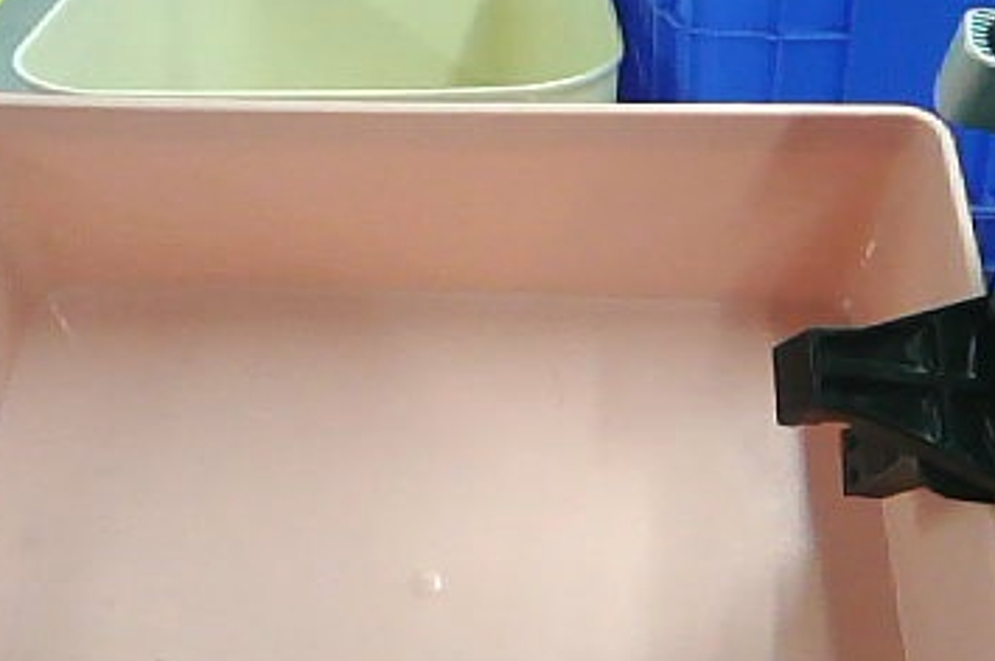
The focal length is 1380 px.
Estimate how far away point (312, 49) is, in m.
0.899
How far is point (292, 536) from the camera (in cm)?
44.9
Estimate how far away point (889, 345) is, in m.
0.338
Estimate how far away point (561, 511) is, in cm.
45.5
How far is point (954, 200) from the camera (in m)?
0.417
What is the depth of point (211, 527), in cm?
45.3
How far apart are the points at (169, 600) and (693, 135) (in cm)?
22.3
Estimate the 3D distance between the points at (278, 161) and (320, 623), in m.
0.147
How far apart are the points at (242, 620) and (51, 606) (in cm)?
6.2
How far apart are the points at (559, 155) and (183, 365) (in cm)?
15.5
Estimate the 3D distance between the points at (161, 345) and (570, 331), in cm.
14.6
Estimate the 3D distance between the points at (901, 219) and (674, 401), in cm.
10.0
